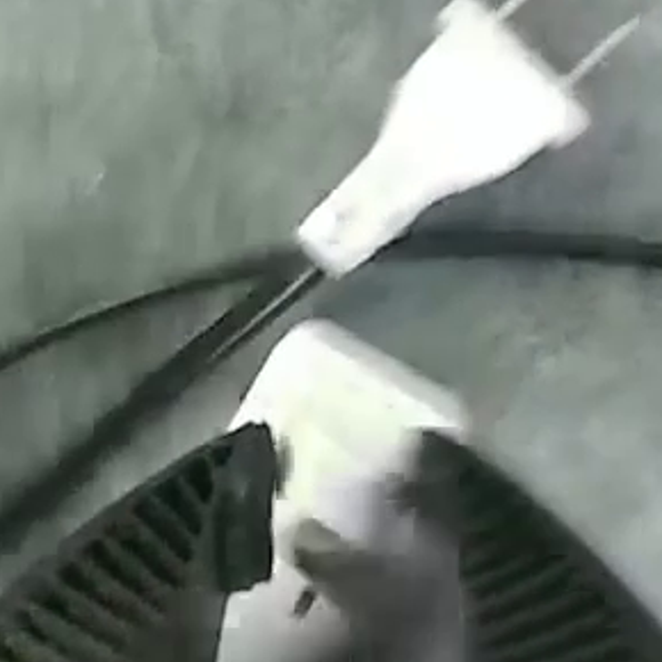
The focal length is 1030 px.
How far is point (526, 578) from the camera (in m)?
0.101
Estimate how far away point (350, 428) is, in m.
0.140
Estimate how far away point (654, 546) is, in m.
0.154
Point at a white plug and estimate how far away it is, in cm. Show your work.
Pixel: (478, 106)
Edges: (423, 55), (495, 179)
Size in pixels = sqrt((495 - 423)^2 + (179 - 55)^2) = 143 px
Actual size: about 1.9 cm
Distance = focal length * actual size / size in pixels = 1030 * 1.9 / 143 = 13.7 cm
